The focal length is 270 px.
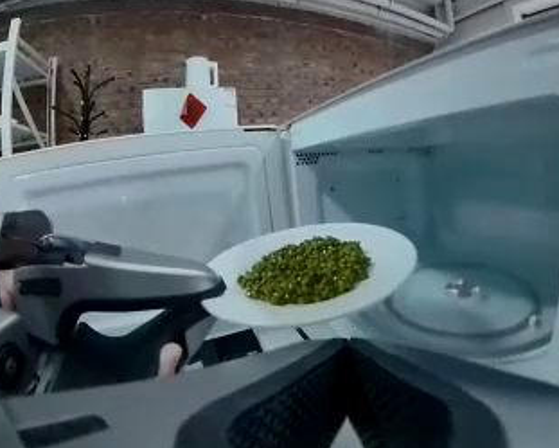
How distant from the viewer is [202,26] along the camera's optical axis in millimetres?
1451

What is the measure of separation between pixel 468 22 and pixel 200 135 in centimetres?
260.9

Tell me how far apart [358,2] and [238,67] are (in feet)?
3.054

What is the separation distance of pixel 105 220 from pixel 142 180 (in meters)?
0.049

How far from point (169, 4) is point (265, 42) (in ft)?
2.123

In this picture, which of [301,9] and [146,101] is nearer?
[146,101]

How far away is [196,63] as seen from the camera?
1.174 metres

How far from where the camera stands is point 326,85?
171.6 cm

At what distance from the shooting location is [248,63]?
1570 millimetres

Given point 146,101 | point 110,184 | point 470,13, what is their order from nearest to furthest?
point 110,184, point 146,101, point 470,13

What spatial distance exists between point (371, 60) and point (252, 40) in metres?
0.913

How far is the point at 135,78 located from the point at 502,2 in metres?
2.650

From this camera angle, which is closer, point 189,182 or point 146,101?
point 189,182

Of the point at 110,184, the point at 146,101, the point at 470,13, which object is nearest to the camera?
the point at 110,184

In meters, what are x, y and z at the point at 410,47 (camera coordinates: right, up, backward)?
(1.057, 1.527, -1.842)

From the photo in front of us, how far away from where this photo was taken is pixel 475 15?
145.0cm

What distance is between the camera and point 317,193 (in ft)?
0.876

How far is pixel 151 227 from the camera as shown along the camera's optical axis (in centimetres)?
24.6

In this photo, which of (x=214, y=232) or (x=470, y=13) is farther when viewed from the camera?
(x=470, y=13)

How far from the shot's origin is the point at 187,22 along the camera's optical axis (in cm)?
142.4

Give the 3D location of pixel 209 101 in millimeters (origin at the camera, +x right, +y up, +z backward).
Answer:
(-328, 530, -1153)

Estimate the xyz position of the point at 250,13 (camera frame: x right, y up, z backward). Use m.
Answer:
(-0.257, 1.342, -1.500)

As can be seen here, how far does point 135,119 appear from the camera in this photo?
146.8cm
